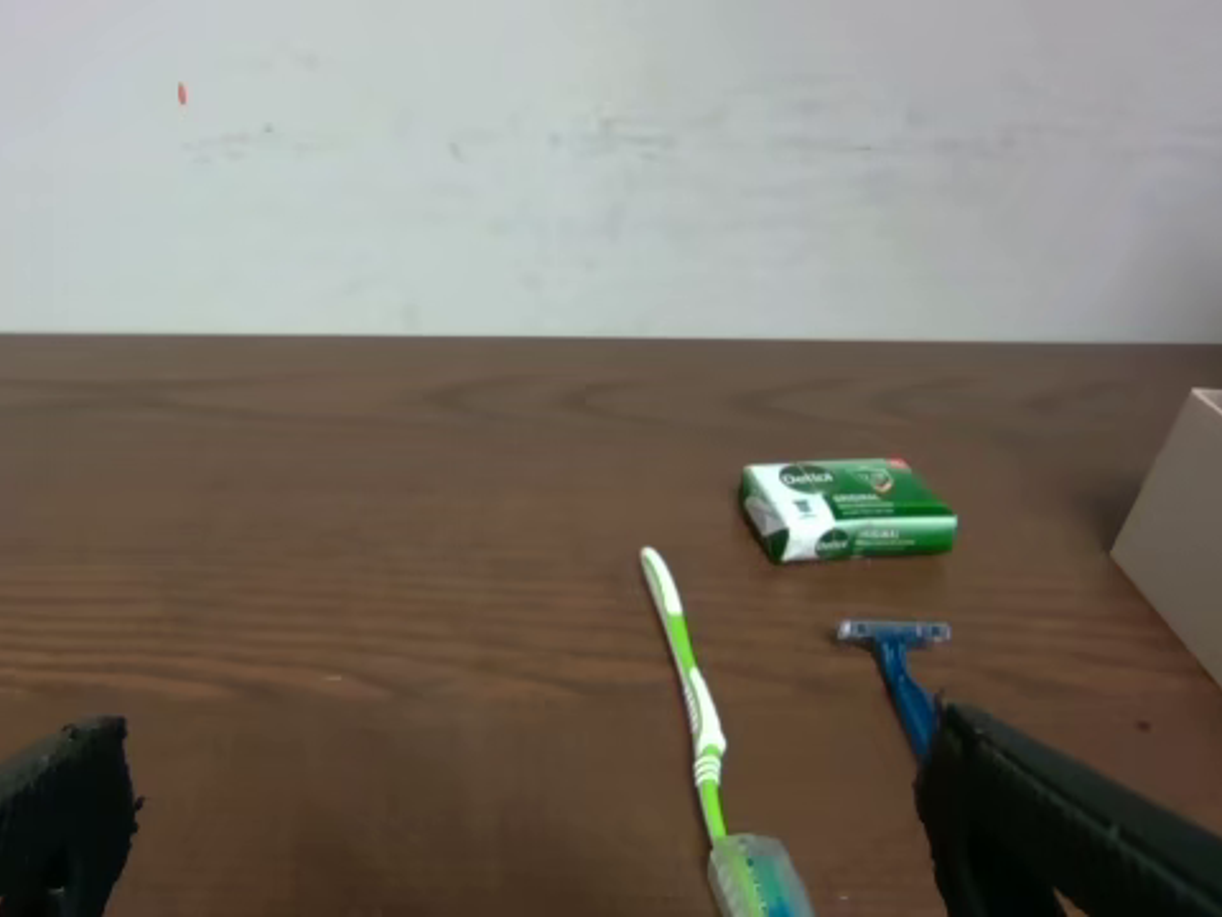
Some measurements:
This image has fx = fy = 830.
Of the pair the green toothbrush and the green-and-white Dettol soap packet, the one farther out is the green-and-white Dettol soap packet.
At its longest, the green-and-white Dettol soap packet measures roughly 9.3 cm.
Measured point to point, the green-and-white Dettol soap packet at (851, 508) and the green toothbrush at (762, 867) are 18.9 cm apart.
